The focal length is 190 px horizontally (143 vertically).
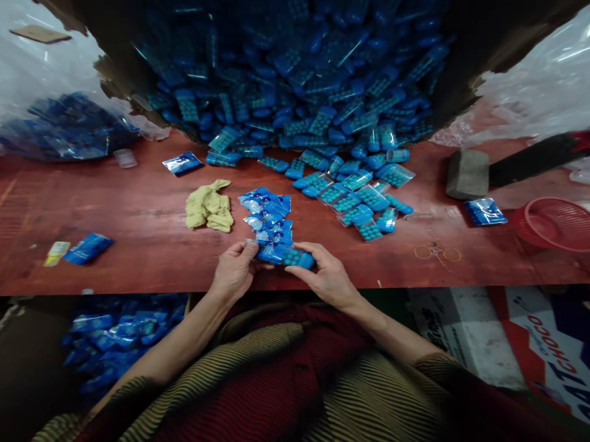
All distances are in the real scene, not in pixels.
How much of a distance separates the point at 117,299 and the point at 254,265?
18.24 inches

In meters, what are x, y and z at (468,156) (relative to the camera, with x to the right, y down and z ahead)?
(0.379, -0.189, 0.444)

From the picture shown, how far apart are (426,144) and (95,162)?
2.601ft

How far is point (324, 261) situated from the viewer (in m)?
0.259

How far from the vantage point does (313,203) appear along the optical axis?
1.344 feet

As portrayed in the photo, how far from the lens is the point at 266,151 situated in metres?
0.461

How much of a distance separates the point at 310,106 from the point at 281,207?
30.2 centimetres

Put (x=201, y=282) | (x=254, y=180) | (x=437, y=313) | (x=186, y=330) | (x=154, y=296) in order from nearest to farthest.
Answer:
(x=186, y=330) < (x=201, y=282) < (x=254, y=180) < (x=154, y=296) < (x=437, y=313)

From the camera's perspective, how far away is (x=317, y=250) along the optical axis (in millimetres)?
267

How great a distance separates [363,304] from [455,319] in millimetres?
790

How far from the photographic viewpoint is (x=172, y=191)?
40.7cm

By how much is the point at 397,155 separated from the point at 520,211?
29.4cm

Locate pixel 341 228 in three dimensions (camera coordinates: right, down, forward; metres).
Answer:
(0.092, 0.019, 0.391)

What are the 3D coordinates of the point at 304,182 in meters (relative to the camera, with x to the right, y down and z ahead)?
(0.020, -0.108, 0.408)

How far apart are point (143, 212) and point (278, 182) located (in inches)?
11.54

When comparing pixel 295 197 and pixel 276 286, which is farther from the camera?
pixel 295 197

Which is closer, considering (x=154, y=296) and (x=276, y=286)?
(x=276, y=286)

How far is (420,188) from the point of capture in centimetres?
44.8

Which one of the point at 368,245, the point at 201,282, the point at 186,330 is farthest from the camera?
the point at 368,245

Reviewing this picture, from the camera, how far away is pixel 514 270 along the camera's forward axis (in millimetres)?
388

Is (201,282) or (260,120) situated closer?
(201,282)

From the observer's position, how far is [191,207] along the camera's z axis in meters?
0.367

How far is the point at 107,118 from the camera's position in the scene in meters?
0.393
